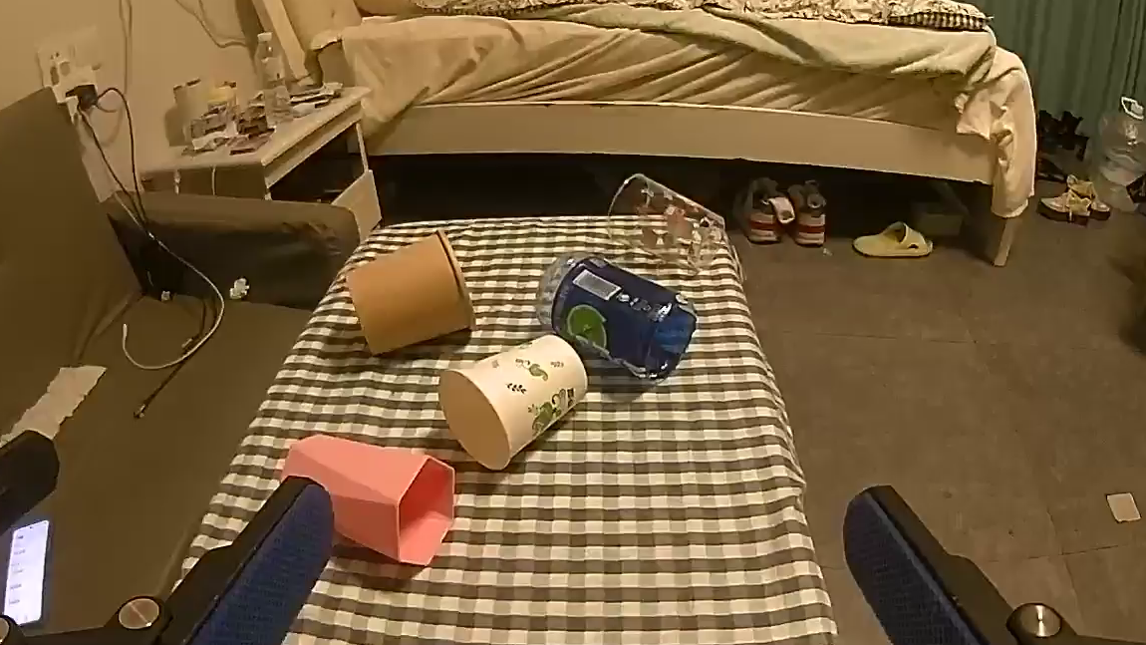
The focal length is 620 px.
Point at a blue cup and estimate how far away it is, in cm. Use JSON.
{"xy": [618, 322], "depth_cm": 43.5}
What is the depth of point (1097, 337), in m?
1.236
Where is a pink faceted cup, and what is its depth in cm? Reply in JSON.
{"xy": [374, 496], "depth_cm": 30.3}
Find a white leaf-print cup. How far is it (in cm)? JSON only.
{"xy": [515, 397], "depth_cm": 36.9}
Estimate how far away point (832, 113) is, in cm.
137.6
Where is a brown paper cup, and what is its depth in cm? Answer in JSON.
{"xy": [411, 292], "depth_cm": 45.7}
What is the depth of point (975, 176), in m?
1.389
